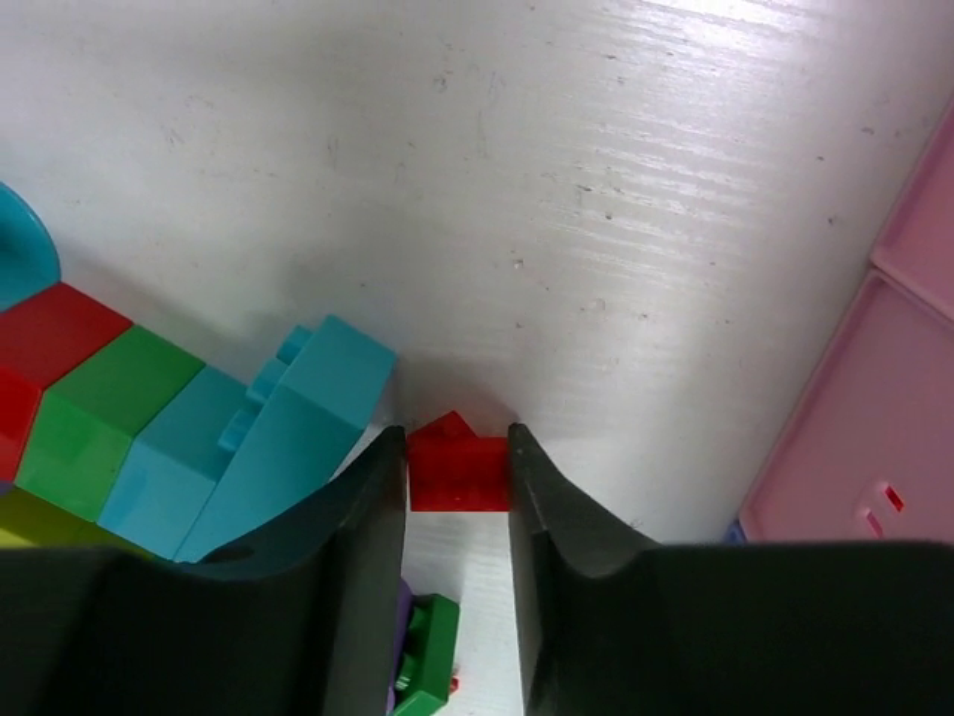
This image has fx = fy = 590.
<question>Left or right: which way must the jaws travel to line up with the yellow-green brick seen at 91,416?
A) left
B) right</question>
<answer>A</answer>
